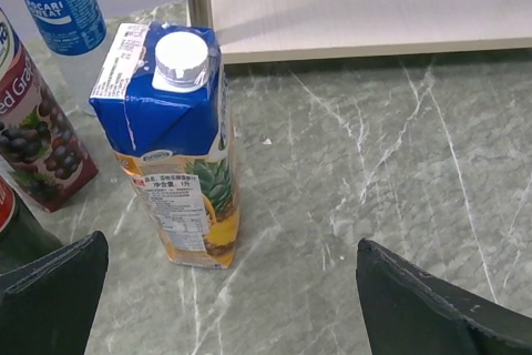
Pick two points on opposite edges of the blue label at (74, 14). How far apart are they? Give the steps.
True size ≈ 6.0 cm
Opposite edges: (39, 28), (98, 5)
Size in the image = √((98 - 39)² + (28 - 5)²) = 63 px
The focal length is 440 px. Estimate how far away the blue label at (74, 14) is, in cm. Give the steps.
Depth = focal length × true size / size in the image = 440 × 6.0 / 63 = 41.9 cm
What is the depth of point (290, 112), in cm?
52.4
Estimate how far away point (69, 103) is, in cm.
53.3
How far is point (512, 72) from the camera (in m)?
0.555
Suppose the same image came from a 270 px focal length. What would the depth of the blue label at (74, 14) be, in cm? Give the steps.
Depth = focal length × true size / size in the image = 270 × 6.0 / 63 = 25.7 cm
